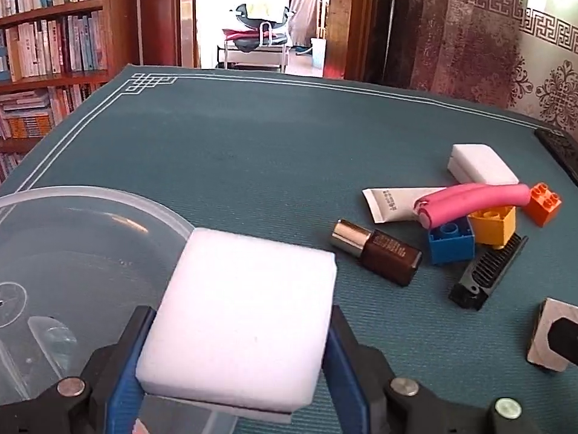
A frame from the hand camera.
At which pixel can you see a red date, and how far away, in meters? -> No red date in view, so I can't say.
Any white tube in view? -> Yes.
